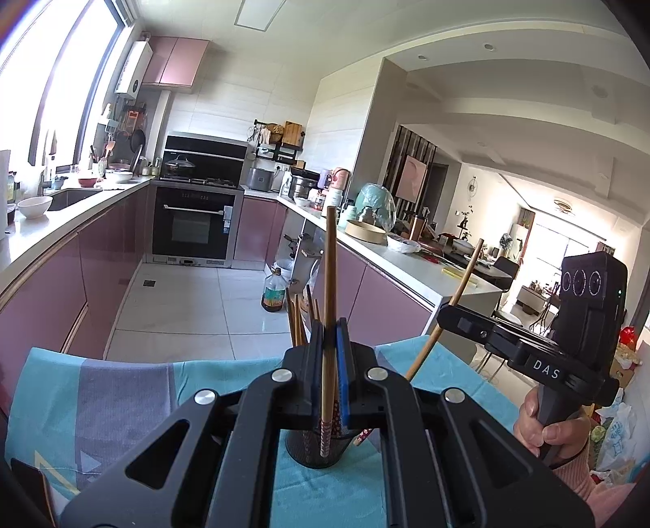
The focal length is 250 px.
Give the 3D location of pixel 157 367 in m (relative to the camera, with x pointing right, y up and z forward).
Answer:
(-0.247, -0.154, 0.278)

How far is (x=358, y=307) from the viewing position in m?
1.089

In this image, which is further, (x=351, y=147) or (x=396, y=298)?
(x=351, y=147)

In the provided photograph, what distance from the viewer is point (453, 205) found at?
158.11 inches

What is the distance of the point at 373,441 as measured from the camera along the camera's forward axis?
281 mm

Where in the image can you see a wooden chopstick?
(328, 293)

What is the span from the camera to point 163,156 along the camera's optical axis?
1856 mm

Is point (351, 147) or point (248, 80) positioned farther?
point (248, 80)

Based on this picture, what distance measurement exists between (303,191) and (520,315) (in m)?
3.824

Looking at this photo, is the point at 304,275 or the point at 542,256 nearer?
the point at 304,275

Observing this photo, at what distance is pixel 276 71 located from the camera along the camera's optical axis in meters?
2.067

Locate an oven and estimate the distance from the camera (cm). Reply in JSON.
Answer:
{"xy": [195, 228], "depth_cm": 193.2}

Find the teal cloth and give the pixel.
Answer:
[122,390]

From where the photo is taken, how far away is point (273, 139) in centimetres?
234.1

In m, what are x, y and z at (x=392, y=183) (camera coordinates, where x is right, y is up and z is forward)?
(0.915, 1.112, 3.335)

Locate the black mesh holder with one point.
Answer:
(309, 451)

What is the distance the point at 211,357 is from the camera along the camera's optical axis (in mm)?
1168

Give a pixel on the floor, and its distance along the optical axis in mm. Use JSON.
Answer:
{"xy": [247, 304], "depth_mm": 1763}

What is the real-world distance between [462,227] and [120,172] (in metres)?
4.965

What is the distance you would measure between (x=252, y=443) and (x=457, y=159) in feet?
15.713

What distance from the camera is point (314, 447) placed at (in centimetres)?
21.7

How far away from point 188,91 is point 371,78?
1.727 meters
